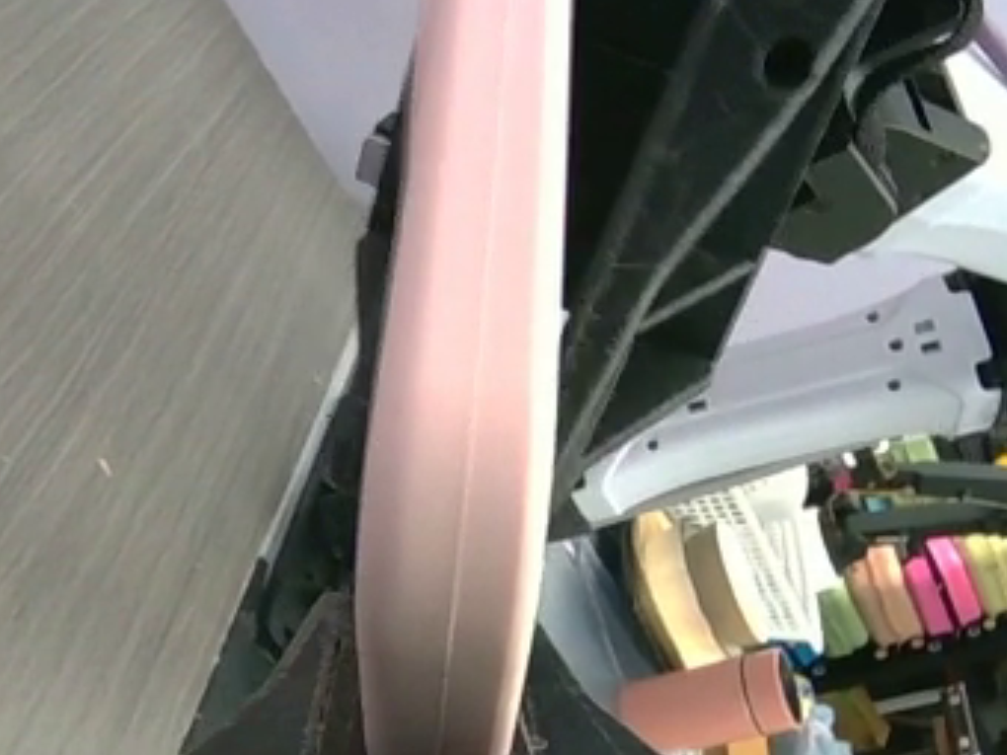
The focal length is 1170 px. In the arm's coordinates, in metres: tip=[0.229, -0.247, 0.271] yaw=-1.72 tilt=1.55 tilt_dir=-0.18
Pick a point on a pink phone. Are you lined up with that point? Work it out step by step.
Pink phone: pixel (460, 436)
Going straight down, the gripper lands: left of the picture
Gap right in the picture: about -0.057 m (measured parallel to the ground, though from here the point appears right of the landing spot)
Gap up in the picture: about -0.027 m
Picture right, in the arm's axes = (cos(yaw), sin(yaw)) = (cos(-1.72), sin(-1.72)) = (-0.149, -0.989)
Picture up, in the arm's axes = (-sin(yaw), cos(yaw)) = (0.989, -0.149)
Move = gap right * picture right + gap up * picture up = -0.057 * (-0.149, -0.989) + (-0.027) * (0.989, -0.149) = (-0.018, 0.060) m
Target = tip + move = (0.229, -0.247) + (-0.018, 0.060) = (0.211, -0.187) m
Length of the move = sqrt((-0.018)^2 + 0.060^2) = 0.063 m
Lined up (within 0.02 m)? 0.063 >= 0.02, so no
